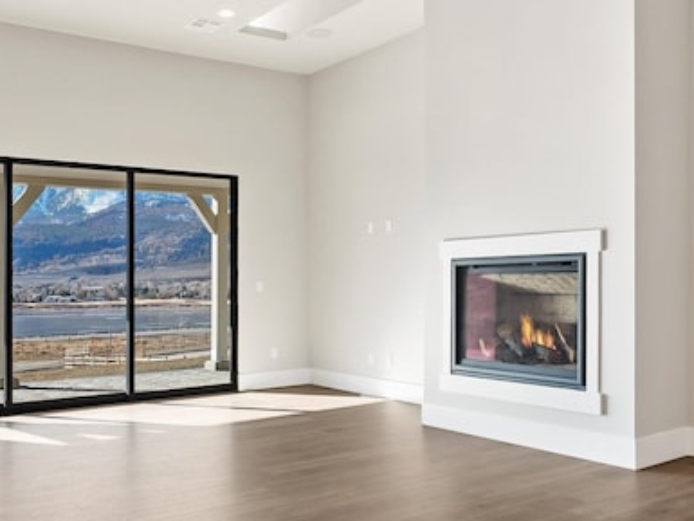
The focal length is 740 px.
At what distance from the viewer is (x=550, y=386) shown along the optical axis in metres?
4.95

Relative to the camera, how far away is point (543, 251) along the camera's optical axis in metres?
5.03

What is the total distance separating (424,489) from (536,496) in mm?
575

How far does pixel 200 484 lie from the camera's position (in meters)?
4.09

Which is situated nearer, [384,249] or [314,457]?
[314,457]

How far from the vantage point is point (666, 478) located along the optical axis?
432 centimetres

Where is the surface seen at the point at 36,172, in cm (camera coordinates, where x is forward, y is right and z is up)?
(655, -282, 80)

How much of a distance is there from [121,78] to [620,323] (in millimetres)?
4943

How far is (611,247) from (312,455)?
2.28 meters

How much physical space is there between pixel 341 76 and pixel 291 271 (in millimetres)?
2149

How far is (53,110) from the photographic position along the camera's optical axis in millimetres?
6543

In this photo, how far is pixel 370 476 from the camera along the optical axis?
14.1 ft

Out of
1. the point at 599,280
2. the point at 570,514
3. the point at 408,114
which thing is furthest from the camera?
the point at 408,114

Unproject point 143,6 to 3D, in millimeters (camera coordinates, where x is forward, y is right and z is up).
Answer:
(6044, -1686, 2098)

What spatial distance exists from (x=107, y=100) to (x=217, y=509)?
14.9 ft

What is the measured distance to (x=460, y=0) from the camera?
225 inches

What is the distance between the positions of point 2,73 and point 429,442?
4735mm

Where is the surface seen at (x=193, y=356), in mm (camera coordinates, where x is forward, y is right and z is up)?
(7620, -1604, -999)

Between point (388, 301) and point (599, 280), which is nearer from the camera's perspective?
point (599, 280)

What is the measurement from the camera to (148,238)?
7.22 metres

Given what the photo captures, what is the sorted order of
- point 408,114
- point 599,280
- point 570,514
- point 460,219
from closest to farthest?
point 570,514 → point 599,280 → point 460,219 → point 408,114

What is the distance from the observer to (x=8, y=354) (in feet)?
20.7
